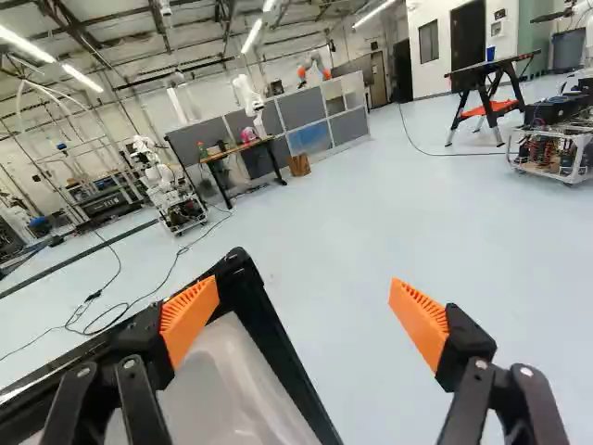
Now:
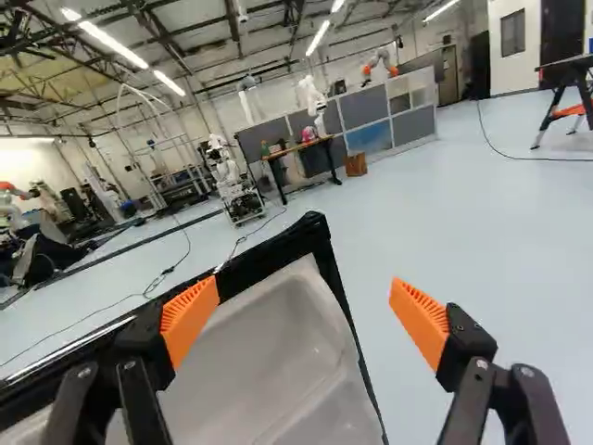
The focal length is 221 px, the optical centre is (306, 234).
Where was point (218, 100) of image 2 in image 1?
[144, 97]
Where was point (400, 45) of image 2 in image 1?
[333, 49]
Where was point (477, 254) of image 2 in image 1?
[405, 243]
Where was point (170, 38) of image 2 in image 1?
[82, 28]
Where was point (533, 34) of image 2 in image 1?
[444, 43]
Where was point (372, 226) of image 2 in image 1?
[316, 225]
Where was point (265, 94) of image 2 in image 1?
[198, 91]
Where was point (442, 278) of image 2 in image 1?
[378, 268]
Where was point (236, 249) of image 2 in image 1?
[178, 262]
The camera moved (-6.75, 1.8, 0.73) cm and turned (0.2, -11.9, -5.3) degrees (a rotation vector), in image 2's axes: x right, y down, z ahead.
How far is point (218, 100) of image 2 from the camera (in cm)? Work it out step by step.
Same point in image 1: (144, 97)
Lens distortion: small
Corrected for the turn = (144, 97) rotated by (-0.2, 11.9, 5.3) degrees = (217, 102)
Parallax in y = 102 − 100 = 2 px, too small to triangulate
Estimated depth ≈ 700.3 cm
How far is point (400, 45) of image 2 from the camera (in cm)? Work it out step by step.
Same point in image 1: (333, 49)
Lens distortion: small
Corrected for the turn = (333, 49) rotated by (-0.2, 11.9, 5.3) degrees = (400, 45)
Parallax in x = 400 − 400 = 0 px, too small to triangulate
Estimated depth ≈ 680.0 cm
